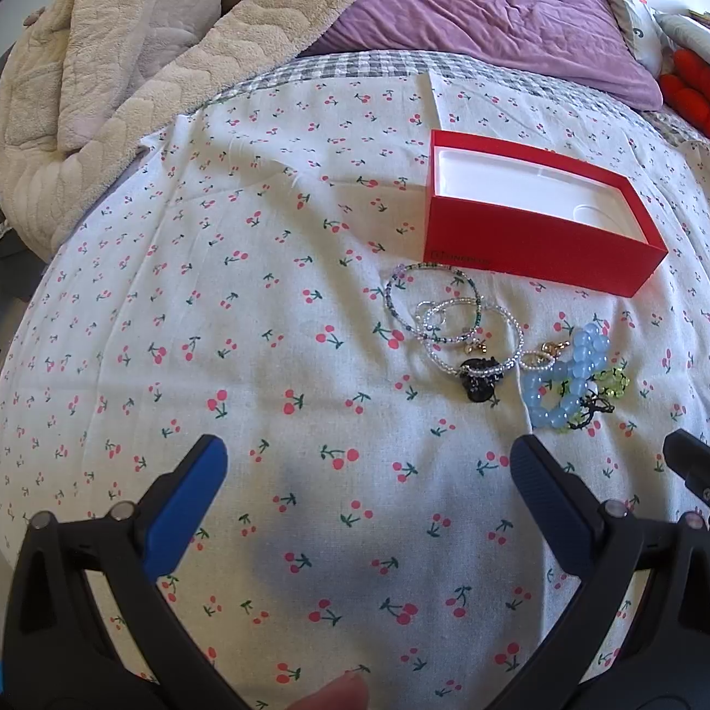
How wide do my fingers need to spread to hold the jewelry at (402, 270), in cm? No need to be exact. Just about 6 cm.
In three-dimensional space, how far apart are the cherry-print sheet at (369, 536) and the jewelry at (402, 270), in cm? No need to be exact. roughly 16 cm
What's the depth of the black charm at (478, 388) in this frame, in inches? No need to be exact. 7 in, roughly.
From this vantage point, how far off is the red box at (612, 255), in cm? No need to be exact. The camera is 18 cm from the red box at (612, 255).
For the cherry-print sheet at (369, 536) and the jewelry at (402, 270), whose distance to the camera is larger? The farther one is the jewelry.
